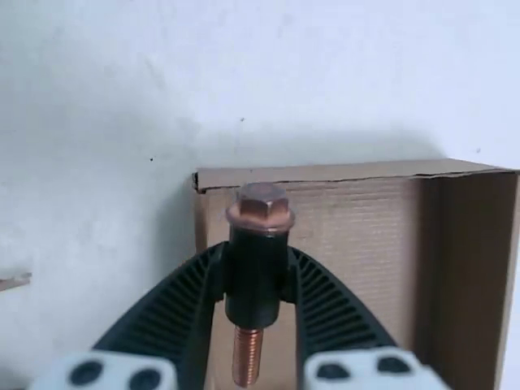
Which of these is closer to the viewer: the open cardboard box @ <366, 236> or the copper bolt @ <261, 207>? -> copper bolt
Quick one: depth of the black sleeve @ <253, 280> in cm? Digits only. -> 11.9
How broad is the black sleeve @ <253, 280> in cm? Digits only. -> 2.0
Estimate how far the copper bolt @ <261, 207> lies from the open cardboard box @ <366, 236> in the physical scene. Answer in cm. Digits only. -> 12.4
